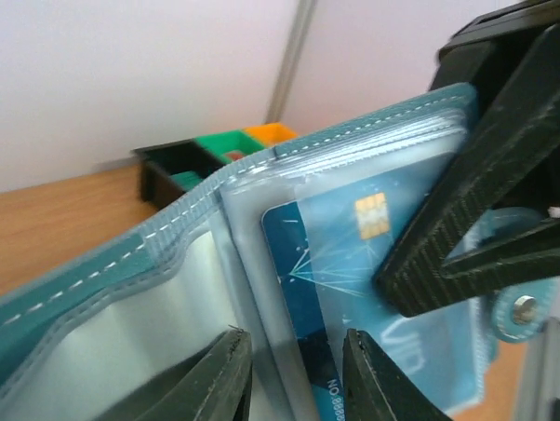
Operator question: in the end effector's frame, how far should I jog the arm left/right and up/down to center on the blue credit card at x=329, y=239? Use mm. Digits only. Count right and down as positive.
[8, -29]
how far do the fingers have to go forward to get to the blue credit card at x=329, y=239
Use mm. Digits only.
8
